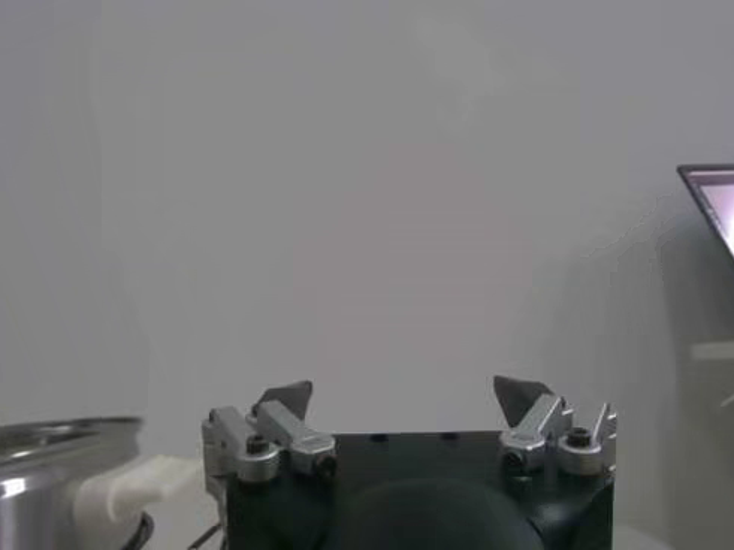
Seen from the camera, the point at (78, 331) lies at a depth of 0.652 metres.
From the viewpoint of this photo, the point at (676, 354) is 0.653 metres away.
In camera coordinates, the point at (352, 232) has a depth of 0.670 metres.
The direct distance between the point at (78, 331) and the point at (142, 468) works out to 0.433 metres.
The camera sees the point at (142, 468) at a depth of 0.294 metres.
